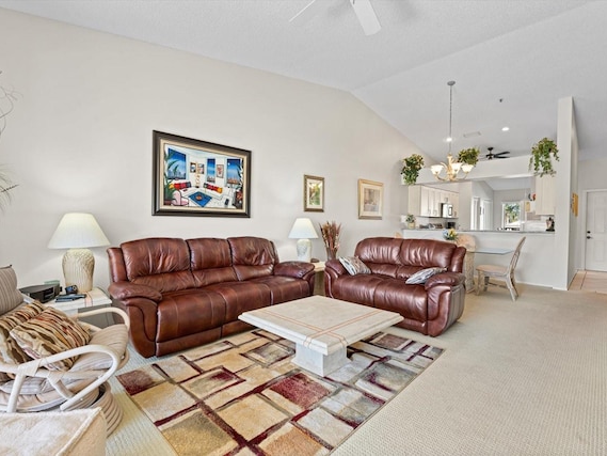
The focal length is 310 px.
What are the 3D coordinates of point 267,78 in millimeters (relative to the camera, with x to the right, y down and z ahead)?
(-533, -2209, 4565)

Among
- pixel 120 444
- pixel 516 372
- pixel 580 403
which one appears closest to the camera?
pixel 120 444

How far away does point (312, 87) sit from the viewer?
17.0 feet

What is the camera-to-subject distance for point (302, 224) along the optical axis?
4649 mm

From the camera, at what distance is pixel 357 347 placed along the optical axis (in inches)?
110

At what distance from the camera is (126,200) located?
11.1ft

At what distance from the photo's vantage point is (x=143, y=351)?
2.52m

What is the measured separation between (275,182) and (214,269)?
1756 millimetres

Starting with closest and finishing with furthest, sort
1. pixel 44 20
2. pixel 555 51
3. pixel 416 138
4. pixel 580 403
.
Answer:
pixel 580 403 → pixel 44 20 → pixel 555 51 → pixel 416 138

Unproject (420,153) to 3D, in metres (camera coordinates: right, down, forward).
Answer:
(2.97, -1.89, 7.77)

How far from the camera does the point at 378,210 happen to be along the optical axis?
6620 millimetres

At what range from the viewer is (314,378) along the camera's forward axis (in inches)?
89.1

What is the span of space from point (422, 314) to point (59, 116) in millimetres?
4035

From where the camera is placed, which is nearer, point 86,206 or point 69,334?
point 69,334

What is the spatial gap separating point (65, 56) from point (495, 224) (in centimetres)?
1063

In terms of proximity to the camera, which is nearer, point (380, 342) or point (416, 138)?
point (380, 342)

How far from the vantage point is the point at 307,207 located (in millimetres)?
5199

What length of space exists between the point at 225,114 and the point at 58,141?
6.21 ft

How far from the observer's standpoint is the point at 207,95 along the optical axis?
396 centimetres

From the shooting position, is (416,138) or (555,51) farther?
(416,138)

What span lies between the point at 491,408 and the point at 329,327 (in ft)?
3.65

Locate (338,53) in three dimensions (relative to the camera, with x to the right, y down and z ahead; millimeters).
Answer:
(477, -2342, 4153)

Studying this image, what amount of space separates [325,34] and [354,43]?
0.46m
